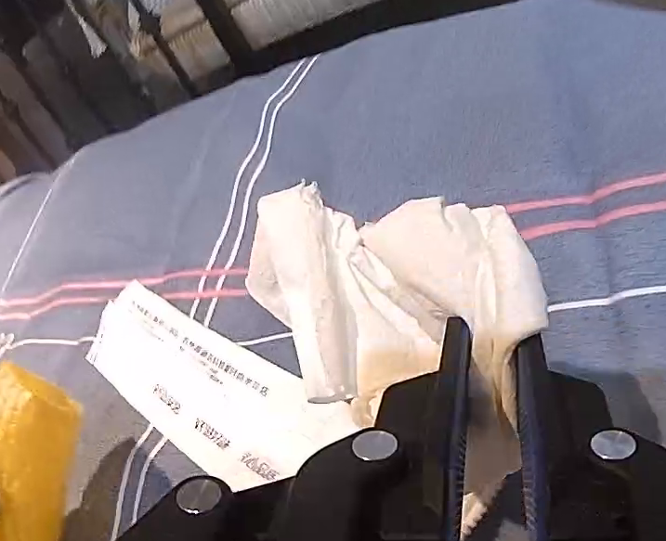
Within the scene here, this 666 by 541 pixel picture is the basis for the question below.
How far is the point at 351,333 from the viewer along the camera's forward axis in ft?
0.436

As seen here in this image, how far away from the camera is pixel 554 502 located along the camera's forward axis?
0.222 feet

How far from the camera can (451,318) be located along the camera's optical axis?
11.3cm

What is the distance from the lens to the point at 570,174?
0.708 ft

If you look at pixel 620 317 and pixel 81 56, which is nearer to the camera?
pixel 620 317

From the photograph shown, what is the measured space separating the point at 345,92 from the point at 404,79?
0.042 m

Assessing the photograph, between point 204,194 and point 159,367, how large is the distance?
126mm

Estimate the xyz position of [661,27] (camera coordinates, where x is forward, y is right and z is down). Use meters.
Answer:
(0.238, 0.164, -0.125)

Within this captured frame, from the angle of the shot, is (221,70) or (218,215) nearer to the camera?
(218,215)

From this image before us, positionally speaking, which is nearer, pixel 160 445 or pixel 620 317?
pixel 620 317

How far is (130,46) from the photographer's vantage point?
4.627ft

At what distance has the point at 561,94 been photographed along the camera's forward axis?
247 millimetres

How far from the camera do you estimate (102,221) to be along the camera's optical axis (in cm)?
41.7

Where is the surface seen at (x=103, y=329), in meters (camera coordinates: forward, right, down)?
(0.324, -0.140, 0.038)

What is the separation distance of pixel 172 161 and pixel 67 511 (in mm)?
260

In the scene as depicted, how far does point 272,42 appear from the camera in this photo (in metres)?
1.298

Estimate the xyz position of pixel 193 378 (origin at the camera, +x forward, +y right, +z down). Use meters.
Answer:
(0.260, -0.067, 0.050)

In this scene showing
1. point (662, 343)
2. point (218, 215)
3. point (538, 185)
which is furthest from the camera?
point (218, 215)

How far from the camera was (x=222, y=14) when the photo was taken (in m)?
0.776

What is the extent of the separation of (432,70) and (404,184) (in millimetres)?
96

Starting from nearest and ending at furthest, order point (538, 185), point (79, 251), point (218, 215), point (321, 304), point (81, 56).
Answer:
point (321, 304)
point (538, 185)
point (218, 215)
point (79, 251)
point (81, 56)

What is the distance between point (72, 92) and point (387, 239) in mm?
1080

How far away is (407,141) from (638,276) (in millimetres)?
146
